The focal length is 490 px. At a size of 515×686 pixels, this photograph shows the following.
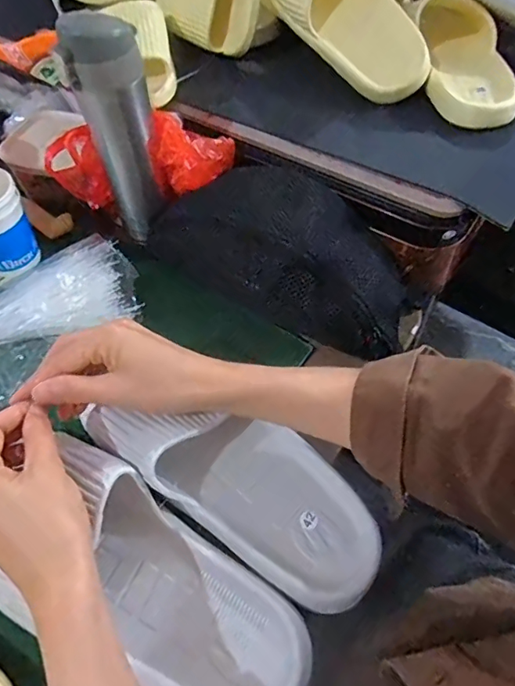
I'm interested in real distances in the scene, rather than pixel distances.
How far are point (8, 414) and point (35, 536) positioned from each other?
9.1 cm

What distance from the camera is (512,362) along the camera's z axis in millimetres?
1264

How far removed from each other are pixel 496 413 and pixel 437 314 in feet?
3.49

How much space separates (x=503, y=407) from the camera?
29.4 centimetres

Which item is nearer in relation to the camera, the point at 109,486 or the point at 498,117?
the point at 109,486

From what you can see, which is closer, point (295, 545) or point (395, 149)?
point (295, 545)

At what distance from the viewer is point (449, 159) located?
47.9 centimetres

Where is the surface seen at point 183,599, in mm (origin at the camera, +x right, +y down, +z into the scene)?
(-50, 171, 345)

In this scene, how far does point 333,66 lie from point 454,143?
0.16 m

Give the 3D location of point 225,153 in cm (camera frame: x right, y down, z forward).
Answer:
(-3.3, -19.6, 49.2)

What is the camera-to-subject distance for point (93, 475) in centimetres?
33.6

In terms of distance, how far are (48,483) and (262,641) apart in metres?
0.17

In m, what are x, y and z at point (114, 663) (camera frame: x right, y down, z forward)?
(-0.075, 0.167, 0.272)

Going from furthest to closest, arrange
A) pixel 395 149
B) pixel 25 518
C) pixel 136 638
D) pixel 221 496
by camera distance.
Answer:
pixel 395 149 > pixel 221 496 > pixel 136 638 > pixel 25 518

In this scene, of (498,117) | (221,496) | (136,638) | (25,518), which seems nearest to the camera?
(25,518)

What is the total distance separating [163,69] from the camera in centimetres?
51.8

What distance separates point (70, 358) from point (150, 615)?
0.18 meters

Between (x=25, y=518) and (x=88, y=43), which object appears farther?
(x=88, y=43)

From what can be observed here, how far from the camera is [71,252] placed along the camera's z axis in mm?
510

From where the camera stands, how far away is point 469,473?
31.3 cm

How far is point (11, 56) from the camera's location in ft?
1.59

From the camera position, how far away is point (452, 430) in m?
0.30

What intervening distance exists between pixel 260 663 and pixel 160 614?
71 mm
